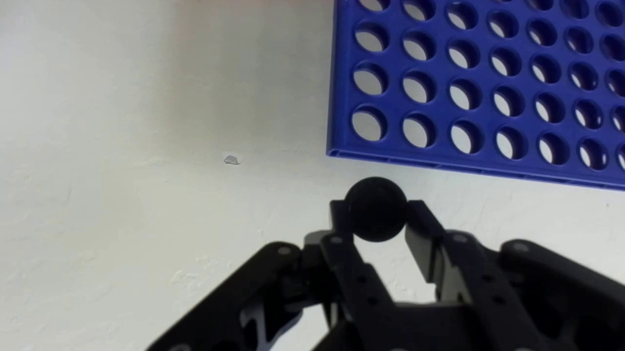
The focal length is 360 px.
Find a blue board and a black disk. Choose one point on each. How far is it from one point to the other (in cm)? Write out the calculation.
Blue board: at (439, 87), depth ≈ 23.4 cm
Black disk: at (375, 207), depth ≈ 16.7 cm
Offset in the image plane ≈ 9.0 cm
Depth offset = 23.4 − 16.7 = 6.7 cm
Total distance = √(offset in the image plane² + depth offset²) = √(9.0² + 6.7²) = 11.2 cm
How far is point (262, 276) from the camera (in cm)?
10.4
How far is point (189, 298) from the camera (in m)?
0.291
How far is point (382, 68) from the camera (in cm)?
23.1
